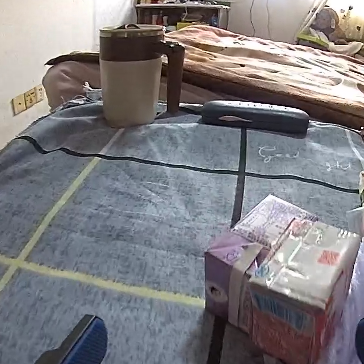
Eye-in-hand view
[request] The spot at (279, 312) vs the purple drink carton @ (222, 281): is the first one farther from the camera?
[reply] No
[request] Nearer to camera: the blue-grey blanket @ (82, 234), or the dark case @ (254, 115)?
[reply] The blue-grey blanket
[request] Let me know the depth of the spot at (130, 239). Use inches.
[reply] About 9.2 in
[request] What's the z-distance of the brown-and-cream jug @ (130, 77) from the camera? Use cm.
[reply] About 37.6 cm
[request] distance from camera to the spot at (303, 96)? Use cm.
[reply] About 70.3 cm
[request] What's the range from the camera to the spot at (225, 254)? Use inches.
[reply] About 6.0 in
